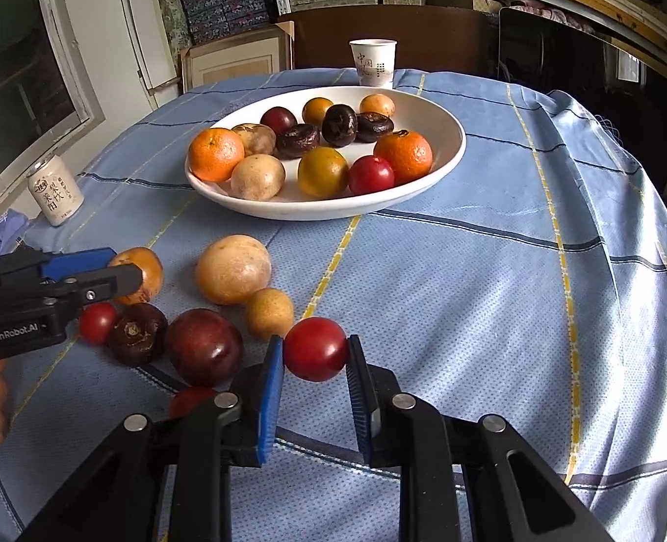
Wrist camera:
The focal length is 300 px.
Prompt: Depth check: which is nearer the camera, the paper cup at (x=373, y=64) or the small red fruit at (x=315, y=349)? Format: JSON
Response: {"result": "small red fruit"}

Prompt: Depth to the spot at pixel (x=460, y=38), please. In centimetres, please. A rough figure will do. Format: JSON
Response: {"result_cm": 84}

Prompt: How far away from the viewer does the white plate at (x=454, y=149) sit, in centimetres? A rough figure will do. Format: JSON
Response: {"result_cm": 21}

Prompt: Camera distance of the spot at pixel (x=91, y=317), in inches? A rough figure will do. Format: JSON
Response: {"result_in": 6}

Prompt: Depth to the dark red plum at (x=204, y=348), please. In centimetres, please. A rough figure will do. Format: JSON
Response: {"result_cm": 13}

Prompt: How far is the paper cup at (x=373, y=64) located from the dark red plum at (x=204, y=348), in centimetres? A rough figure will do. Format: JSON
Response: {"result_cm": 44}

